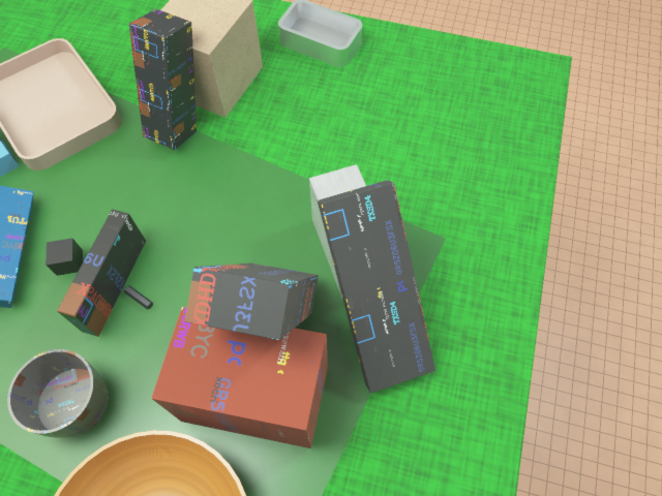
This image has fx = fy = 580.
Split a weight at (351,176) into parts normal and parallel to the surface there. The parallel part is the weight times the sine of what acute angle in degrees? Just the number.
0

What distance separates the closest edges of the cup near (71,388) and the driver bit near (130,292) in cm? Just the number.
7.4

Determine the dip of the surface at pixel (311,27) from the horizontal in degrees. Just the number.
1

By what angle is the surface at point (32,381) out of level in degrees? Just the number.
85

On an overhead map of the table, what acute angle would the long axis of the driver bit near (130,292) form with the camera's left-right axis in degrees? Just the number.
35

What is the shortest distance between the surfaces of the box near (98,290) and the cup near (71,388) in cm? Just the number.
2.9

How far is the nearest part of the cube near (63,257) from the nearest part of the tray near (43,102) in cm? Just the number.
11.5

